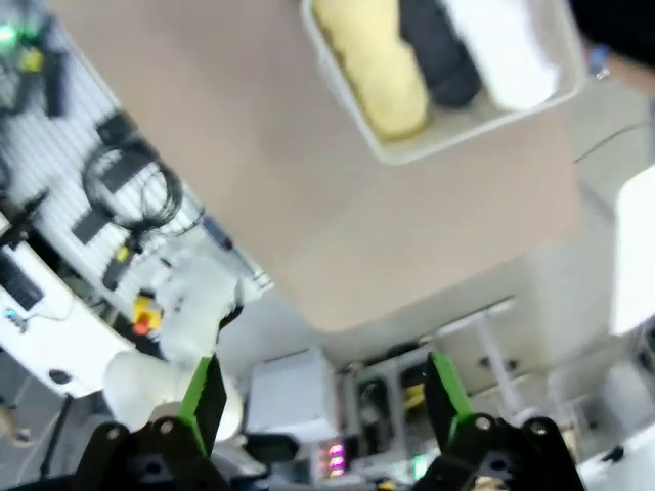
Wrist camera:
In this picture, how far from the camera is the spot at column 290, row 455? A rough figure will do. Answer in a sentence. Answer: Seen from the camera, the spot at column 290, row 455 lies at a depth of 191 centimetres.
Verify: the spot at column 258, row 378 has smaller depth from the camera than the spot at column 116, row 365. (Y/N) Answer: N
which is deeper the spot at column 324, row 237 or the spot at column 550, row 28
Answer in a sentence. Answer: Between the spot at column 550, row 28 and the spot at column 324, row 237, the one that lies farther from the camera is the spot at column 324, row 237.
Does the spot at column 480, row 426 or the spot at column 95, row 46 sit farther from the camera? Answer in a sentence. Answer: Of the pair the spot at column 480, row 426 and the spot at column 95, row 46, the one farther out is the spot at column 95, row 46.
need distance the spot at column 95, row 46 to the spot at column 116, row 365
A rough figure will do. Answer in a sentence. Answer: From the spot at column 95, row 46 to the spot at column 116, row 365 it is 49 centimetres.
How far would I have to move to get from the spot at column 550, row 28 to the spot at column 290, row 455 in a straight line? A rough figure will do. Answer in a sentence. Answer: The distance from the spot at column 550, row 28 to the spot at column 290, row 455 is 219 centimetres.
